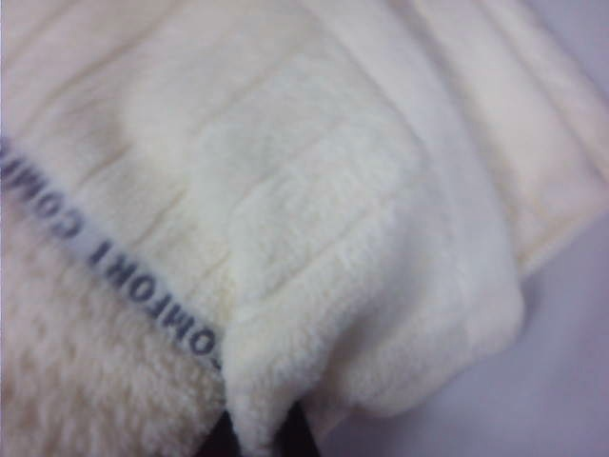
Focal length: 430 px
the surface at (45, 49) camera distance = 10.6 centimeters.
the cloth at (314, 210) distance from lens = 10.0 centimeters.
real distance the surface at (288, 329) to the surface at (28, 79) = 8.6 centimeters.
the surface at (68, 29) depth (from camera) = 10.7 centimeters.
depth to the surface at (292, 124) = 10.6 centimeters.
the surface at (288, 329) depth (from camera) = 9.2 centimeters.
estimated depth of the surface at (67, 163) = 10.0 centimeters.
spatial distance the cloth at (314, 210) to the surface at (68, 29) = 7.6 centimeters.
